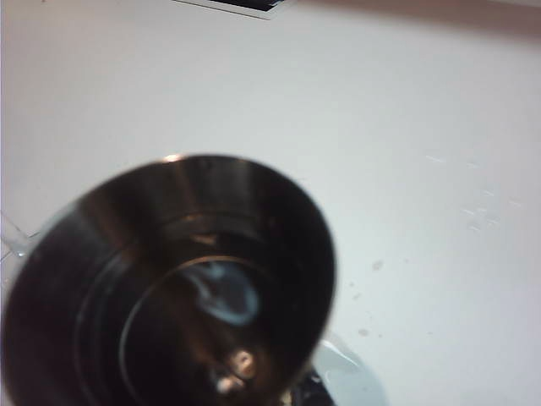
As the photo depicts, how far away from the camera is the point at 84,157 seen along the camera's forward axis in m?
0.27

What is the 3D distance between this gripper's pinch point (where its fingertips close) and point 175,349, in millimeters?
74

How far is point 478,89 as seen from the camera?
0.28 m

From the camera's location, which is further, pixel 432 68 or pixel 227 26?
pixel 227 26

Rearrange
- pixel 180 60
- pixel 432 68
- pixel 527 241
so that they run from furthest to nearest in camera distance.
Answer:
1. pixel 180 60
2. pixel 432 68
3. pixel 527 241

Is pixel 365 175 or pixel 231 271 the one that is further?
pixel 365 175

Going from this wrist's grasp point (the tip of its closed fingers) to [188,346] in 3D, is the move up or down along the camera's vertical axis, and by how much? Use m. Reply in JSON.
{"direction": "down", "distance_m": 0.022}

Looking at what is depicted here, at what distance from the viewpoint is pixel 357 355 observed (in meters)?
0.16

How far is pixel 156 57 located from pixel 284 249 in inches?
10.51

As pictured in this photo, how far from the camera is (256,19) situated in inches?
15.86

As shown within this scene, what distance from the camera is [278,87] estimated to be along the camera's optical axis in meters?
0.31

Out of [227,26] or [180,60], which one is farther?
[227,26]

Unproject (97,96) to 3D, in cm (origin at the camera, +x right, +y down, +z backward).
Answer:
(-15.0, -8.9, -32.7)

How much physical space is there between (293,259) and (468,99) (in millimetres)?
183

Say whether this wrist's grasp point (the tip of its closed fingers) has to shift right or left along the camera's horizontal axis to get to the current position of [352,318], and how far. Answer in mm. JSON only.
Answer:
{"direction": "right", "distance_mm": 43}

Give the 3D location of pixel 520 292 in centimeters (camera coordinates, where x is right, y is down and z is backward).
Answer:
(10.9, 4.0, -17.1)

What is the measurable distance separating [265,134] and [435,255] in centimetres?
13.7

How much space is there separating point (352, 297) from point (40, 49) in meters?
0.42

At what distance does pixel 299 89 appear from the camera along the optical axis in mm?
303

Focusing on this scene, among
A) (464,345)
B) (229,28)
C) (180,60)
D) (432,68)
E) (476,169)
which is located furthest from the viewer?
(229,28)

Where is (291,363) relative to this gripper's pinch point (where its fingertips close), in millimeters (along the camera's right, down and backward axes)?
(15, 27, -58)

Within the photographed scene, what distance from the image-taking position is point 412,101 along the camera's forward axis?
277 millimetres

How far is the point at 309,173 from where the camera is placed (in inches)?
9.30

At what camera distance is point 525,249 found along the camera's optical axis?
18.6 centimetres

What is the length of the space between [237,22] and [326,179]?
0.833 feet

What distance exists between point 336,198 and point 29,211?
187mm

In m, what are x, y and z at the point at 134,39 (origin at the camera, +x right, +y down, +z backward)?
(-0.145, -0.167, -0.398)
